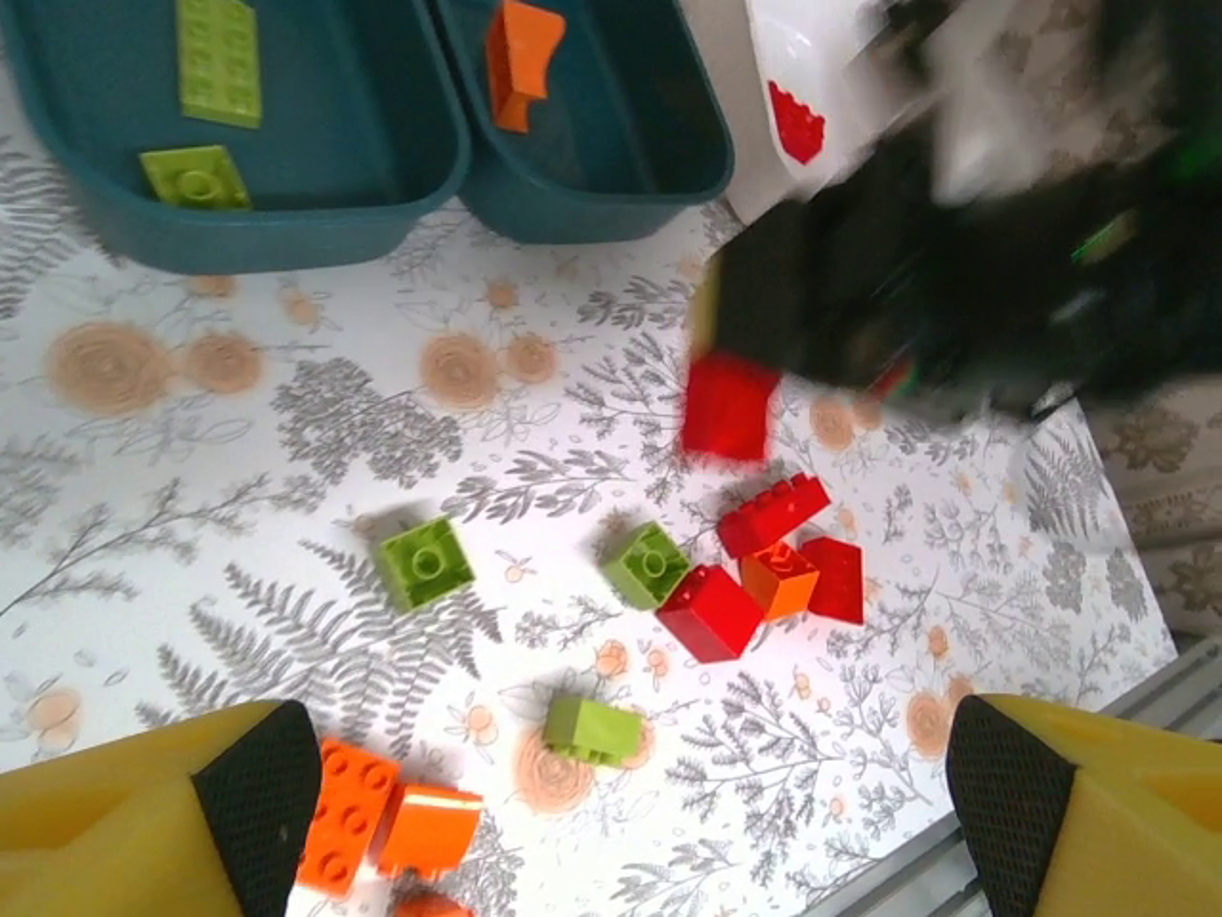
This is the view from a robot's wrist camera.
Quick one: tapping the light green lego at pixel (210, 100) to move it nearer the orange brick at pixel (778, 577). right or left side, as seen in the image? Left.
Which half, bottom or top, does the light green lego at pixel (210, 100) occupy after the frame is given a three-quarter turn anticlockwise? Top.
